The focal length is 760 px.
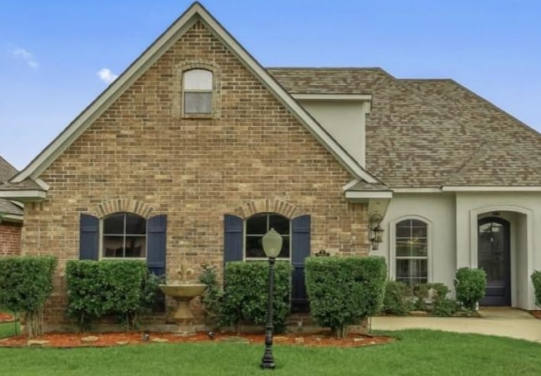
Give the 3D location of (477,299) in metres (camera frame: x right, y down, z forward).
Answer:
(5.13, 2.77, 18.67)

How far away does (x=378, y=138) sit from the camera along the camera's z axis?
21.8m

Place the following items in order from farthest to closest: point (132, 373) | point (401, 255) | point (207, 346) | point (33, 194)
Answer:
1. point (401, 255)
2. point (33, 194)
3. point (207, 346)
4. point (132, 373)

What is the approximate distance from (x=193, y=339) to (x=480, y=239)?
10170 mm

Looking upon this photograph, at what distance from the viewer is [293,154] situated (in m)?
14.7

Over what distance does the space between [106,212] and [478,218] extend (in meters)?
10.4

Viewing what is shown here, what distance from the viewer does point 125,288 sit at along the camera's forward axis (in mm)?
14108

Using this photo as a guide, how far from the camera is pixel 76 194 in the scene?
1492cm

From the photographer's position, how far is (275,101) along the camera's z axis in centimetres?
1490

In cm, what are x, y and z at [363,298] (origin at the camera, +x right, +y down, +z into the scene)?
(163, 195, 1337)

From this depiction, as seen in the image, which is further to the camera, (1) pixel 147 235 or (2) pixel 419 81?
(2) pixel 419 81

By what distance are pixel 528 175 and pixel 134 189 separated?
412 inches

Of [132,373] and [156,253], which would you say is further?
[156,253]

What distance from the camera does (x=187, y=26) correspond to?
14.9 meters

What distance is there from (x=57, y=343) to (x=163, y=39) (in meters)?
5.95

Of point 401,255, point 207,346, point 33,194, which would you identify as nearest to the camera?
point 207,346

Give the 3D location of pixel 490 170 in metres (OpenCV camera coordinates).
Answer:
(5.85, -0.46, 19.86)

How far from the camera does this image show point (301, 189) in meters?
14.7

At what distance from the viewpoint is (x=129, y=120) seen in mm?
15011

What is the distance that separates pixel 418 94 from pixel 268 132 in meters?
10.4

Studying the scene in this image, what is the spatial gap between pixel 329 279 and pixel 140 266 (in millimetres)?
3520

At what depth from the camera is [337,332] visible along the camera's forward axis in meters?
13.8

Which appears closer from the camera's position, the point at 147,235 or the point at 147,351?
the point at 147,351
